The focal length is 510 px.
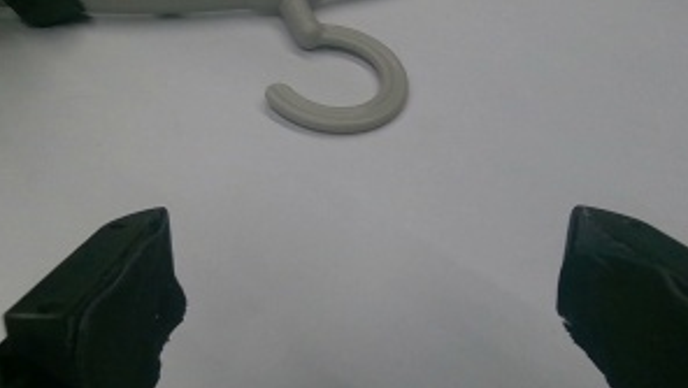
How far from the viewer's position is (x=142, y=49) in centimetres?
21.3

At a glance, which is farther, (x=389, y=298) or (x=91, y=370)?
(x=389, y=298)

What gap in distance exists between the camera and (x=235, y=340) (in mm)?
138

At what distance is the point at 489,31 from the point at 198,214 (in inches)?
6.97

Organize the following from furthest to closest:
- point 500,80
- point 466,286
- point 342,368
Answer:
1. point 500,80
2. point 466,286
3. point 342,368

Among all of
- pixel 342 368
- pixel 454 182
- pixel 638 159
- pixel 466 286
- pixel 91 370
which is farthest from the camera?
pixel 638 159

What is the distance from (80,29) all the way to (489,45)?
189mm

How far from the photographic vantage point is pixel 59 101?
0.615 feet

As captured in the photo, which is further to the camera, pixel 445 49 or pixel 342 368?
pixel 445 49

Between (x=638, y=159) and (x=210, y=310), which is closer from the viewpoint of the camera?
(x=210, y=310)

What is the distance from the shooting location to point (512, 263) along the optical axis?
16.8cm

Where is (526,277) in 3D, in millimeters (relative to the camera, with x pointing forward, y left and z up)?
(165, -59, -27)

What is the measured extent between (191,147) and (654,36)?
25.0cm

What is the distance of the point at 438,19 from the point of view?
10.20 inches

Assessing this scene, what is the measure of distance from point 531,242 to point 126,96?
0.159 meters

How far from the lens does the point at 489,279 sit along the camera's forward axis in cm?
16.3

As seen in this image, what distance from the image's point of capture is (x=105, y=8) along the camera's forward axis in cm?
22.1

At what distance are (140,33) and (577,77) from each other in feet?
0.660

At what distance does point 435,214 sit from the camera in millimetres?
177

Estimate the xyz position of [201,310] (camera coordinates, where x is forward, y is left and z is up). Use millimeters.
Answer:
(142, 41, -33)

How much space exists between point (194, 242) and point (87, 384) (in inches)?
3.83

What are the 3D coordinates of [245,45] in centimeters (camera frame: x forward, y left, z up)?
(22.4, 4.4, 6.6)

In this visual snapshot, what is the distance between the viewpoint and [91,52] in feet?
0.681
